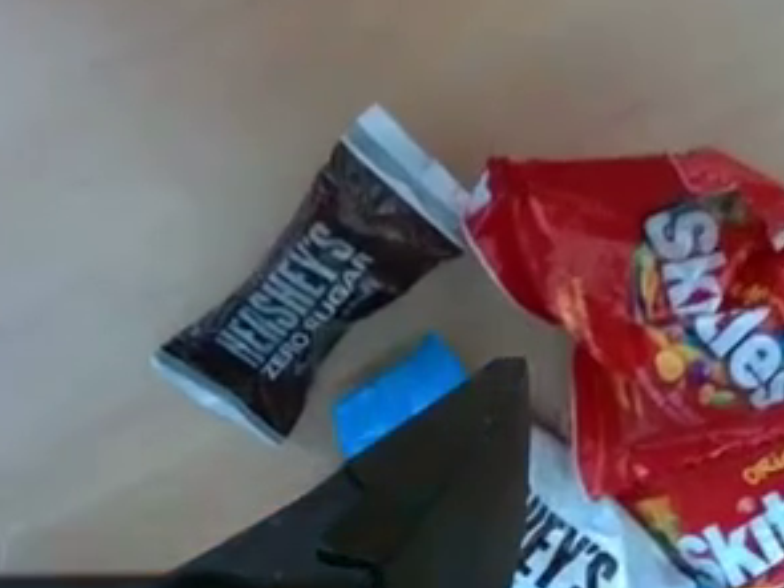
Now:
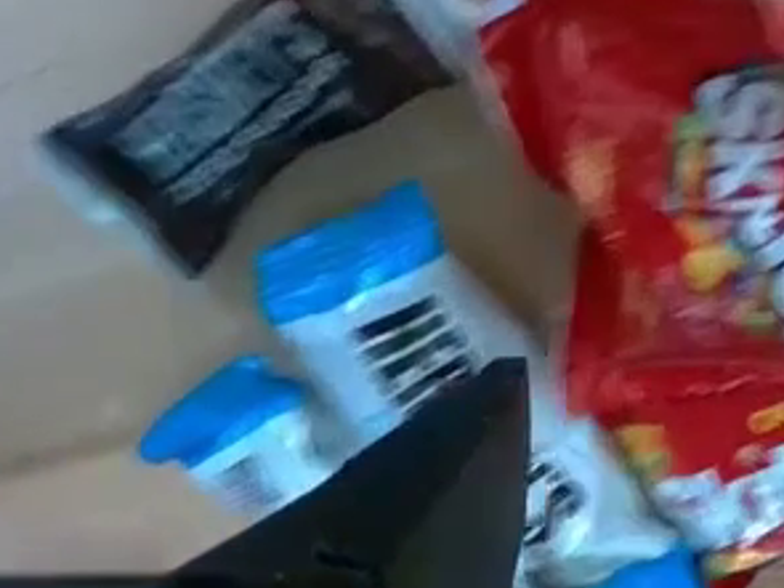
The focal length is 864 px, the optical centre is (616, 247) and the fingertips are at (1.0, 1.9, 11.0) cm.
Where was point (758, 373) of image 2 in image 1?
[737, 439]
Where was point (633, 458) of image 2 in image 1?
[652, 525]
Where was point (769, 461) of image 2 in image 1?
[763, 508]
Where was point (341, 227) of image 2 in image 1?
[391, 377]
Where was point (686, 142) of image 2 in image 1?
[643, 267]
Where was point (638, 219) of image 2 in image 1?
[614, 334]
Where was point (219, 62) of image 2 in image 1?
[282, 273]
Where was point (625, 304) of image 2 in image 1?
[619, 401]
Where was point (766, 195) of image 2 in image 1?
[713, 297]
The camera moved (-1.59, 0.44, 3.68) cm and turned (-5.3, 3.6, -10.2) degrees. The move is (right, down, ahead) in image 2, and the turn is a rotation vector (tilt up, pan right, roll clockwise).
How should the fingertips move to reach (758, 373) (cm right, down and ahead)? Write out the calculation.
In image 1: (737, 439)
Lens distortion: small
With the camera's turn undone = (737, 439) rotated by (5.3, -3.6, 10.2) degrees = (653, 369)
Parallax in x = 653 - 758 = -105 px
Pixels from centre = 653 - 616 = 37 px
Depth = (focal length * move right - pixels from centre * move ahead) / parallax = (864 * (-1.59) - 37 * 3.68) / (-105) = (-1373.76 - 136.16) / (-105) = -1509.92 / (-105) = 14.4 cm
Right of the camera = (x - centre x) * depth / focal length = (758 - 616) * 14.4 / 864 = 2.4 cm
Down from the camera = (y - centre y) * depth / focal length = (373 - 247) * 14.4 / 864 = 2.1 cm
Offset = (right, down, depth) - fingertips = (2.4, 2.1, 14.4) - (1.0, 1.9, 11.0) = (1.4, 0.2, 3.4) cm
Between the fingers? no
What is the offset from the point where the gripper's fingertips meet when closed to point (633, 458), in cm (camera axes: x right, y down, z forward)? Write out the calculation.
In image 1: (652, 525)
Lens distortion: small
With the camera's turn undone = (652, 525) rotated by (5.3, -3.6, 10.2) degrees = (556, 437)
Parallax in x = 556 - 633 = -77 px
Pixels from centre = 556 - 616 = -60 px
Depth = (focal length * move right - pixels from centre * move ahead) / parallax = (864 * (-1.59) - (-60) * 3.68) / (-77) = (-1373.76 - (-220.8)) / (-77) = -1152.96 / (-77) = 15.0 cm
Right of the camera = (x - centre x) * depth / focal length = (633 - 616) * 15.0 / 864 = 0.3 cm
Down from the camera = (y - centre y) * depth / focal length = (458 - 247) * 15.0 / 864 = 3.7 cm
Offset = (right, down, depth) - fingertips = (0.3, 3.7, 15.0) - (1.0, 1.9, 11.0) = (-0.7, 1.8, 4.0) cm
Between the fingers? no
